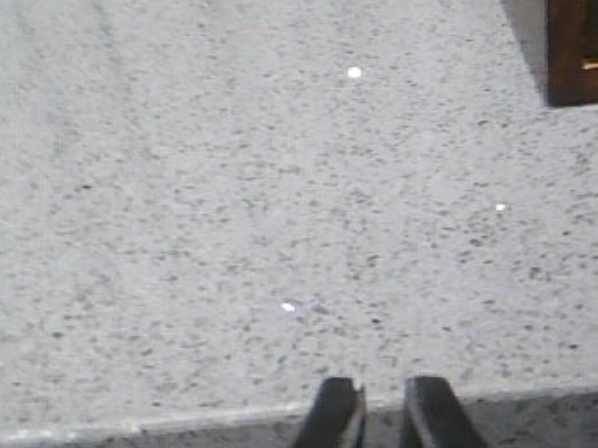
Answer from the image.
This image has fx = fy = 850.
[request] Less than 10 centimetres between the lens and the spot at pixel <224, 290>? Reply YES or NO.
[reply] NO
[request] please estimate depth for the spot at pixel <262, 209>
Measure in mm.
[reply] 258 millimetres from the camera.
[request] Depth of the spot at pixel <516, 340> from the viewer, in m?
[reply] Looks like 0.198 metres.
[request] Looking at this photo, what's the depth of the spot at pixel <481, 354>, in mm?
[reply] About 197 millimetres.
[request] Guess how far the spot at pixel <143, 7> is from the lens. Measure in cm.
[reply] Roughly 40.8 centimetres from the viewpoint.
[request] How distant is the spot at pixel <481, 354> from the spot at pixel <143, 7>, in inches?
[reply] It comes to 10.8 inches.
